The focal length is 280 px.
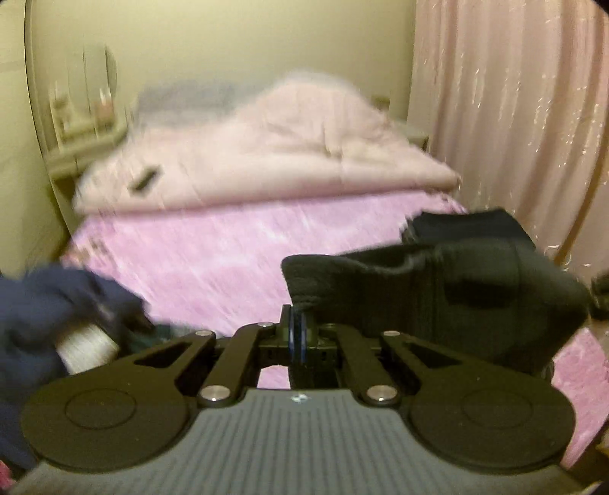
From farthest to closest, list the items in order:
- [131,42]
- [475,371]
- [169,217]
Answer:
[131,42], [169,217], [475,371]

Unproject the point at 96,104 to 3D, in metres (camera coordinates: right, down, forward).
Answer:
(-1.446, -0.963, 1.358)

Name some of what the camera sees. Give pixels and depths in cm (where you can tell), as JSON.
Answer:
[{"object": "pale pink duvet", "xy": [266, 160], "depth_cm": 95.8}, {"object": "dark grey garment", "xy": [437, 300]}, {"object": "pink bedspread", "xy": [228, 259], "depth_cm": 72.7}, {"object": "curtain", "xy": [513, 114], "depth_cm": 102.3}, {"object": "striped band", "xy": [87, 349]}]

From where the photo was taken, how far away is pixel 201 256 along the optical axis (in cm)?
73.6

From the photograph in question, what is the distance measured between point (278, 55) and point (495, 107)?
1357mm

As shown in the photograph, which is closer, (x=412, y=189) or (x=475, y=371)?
(x=475, y=371)

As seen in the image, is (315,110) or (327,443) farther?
(315,110)

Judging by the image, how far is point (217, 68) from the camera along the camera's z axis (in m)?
1.48

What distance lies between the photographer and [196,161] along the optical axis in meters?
0.99

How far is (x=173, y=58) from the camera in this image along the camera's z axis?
4.460 feet

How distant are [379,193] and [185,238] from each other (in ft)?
2.26

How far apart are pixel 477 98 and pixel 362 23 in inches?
38.25

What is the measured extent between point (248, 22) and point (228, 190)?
1.30 m

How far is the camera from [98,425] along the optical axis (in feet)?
0.12

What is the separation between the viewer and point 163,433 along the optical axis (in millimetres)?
42

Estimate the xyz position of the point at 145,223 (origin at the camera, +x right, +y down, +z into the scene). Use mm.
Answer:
(-563, -73, 878)

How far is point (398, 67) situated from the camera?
1.76 metres

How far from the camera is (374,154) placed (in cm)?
107.0
